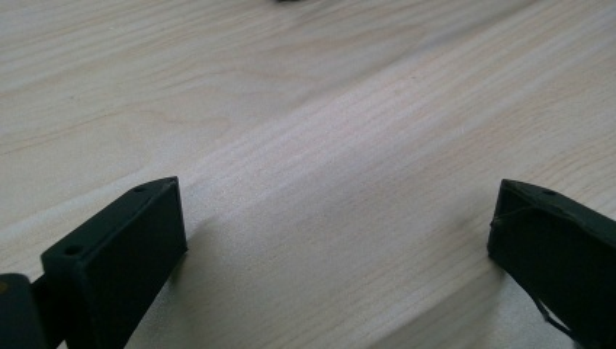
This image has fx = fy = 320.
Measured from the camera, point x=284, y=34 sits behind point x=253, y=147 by twenty-five millimetres.
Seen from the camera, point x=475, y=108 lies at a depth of one hundred twenty-three millimetres.
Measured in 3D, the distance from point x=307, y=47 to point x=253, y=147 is fifty-four millimetres.
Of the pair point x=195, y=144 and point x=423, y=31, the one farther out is point x=423, y=31.
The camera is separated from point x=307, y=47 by one hundred thirty-seven millimetres.
